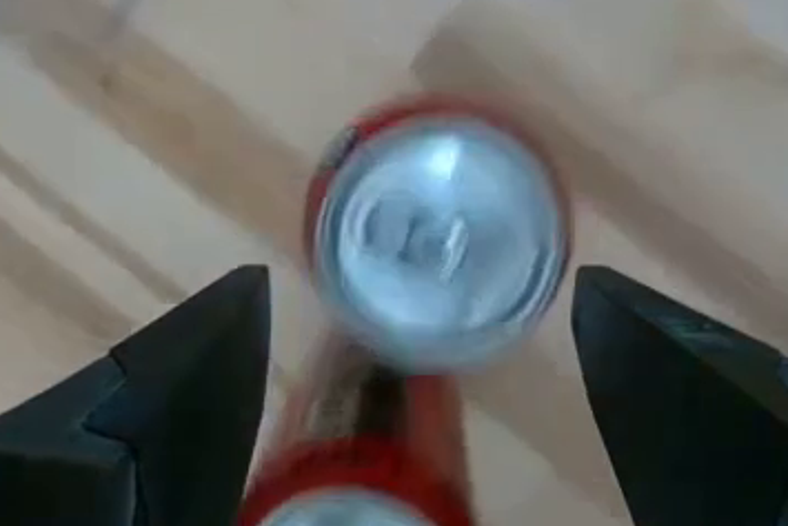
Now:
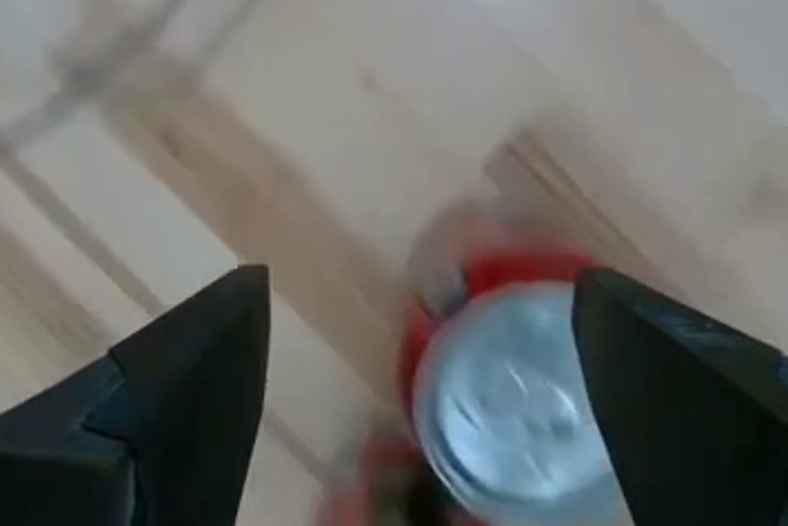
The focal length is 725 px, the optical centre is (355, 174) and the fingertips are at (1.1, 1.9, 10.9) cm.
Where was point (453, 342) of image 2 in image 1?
[346, 189]
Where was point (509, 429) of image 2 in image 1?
[409, 262]
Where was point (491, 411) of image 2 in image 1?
[389, 248]
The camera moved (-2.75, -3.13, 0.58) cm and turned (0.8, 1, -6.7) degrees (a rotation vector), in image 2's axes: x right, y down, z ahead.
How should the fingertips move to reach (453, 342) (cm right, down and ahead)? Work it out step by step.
In image 1: (346, 189)
Lens distortion: small
Corrected for the turn = (346, 189) rotated by (-0.8, -1, 6.7) degrees = (331, 197)
Shift in y = 197 - 342 = -145 px
Pixels from centre = 197 - 174 = 23 px
Depth = (focal length × move down - pixels from centre × move ahead) / shift = (725 × (-3.13) - 23 × 0.58) / (-145) = (-2269.25 - 13.34) / (-145) = -2282.59 / (-145) = 15.7 cm
Right of the camera = (x - centre x) × depth / focal length = (453 - 355) × 15.7 / 725 = 2.1 cm
Down from the camera = (y - centre y) × depth / focal length = (342 - 174) × 15.7 / 725 = 3.6 cm
Offset = (right, down, depth) - fingertips = (2.1, 3.6, 15.7) - (1.1, 1.9, 10.9) = (1.0, 1.7, 4.8) cm
Between the fingers? no
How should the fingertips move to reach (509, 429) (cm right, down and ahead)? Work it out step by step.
In image 1: (409, 262)
Lens distortion: small
Corrected for the turn = (409, 262) rotated by (-0.8, -1, 6.7) degrees = (385, 277)
Shift in y = 277 - 429 = -152 px
Pixels from centre = 277 - 174 = 103 px
Depth = (focal length × move down - pixels from centre × move ahead) / shift = (725 × (-3.13) - 103 × 0.58) / (-152) = (-2269.25 - 59.74) / (-152) = -2328.99 / (-152) = 15.3 cm
Right of the camera = (x - centre x) × depth / focal length = (509 - 355) × 15.3 / 725 = 3.2 cm
Down from the camera = (y - centre y) × depth / focal length = (429 - 174) × 15.3 / 725 = 5.4 cm
Offset = (right, down, depth) - fingertips = (3.2, 5.4, 15.3) - (1.1, 1.9, 10.9) = (2.1, 3.5, 4.4) cm
Between the fingers? no
